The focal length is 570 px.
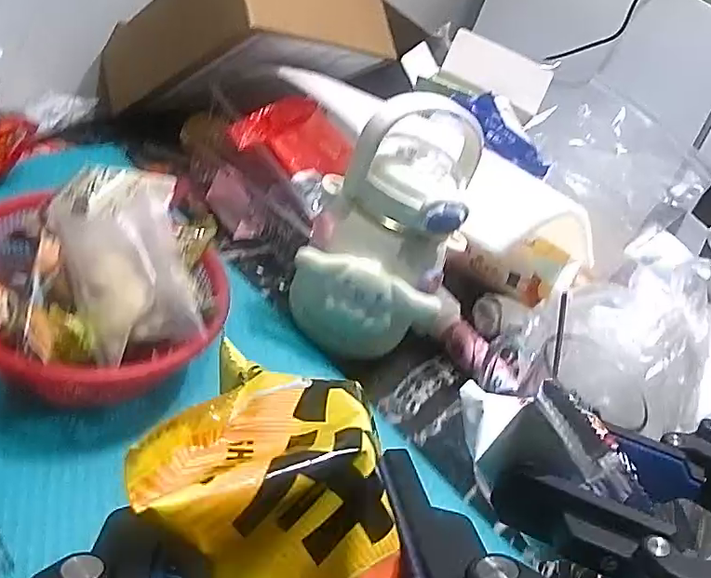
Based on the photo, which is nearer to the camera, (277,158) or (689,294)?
(689,294)

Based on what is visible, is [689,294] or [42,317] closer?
[42,317]

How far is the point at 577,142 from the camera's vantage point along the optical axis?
0.588 metres

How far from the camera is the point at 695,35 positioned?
0.740 meters

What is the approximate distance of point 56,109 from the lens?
491 millimetres

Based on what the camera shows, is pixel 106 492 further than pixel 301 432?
Yes

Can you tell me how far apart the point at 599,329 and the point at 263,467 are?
37.3cm

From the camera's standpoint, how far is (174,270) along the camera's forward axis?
290 mm

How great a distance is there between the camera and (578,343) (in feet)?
1.312

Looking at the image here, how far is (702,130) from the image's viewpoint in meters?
0.785

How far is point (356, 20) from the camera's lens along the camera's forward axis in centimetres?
56.6

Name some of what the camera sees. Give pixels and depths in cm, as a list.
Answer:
- red basket (81,374): 25.0 cm
- yellow snack bag (286,505): 8.5 cm

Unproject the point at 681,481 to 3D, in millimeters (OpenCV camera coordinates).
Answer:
(107, 59, 155)

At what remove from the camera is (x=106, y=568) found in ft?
0.238

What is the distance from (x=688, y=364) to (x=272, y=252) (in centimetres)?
37.2

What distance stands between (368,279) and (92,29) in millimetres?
439

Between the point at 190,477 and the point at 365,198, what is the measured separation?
11.80 inches

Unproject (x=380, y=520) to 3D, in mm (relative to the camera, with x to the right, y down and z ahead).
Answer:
(5, 39, 92)
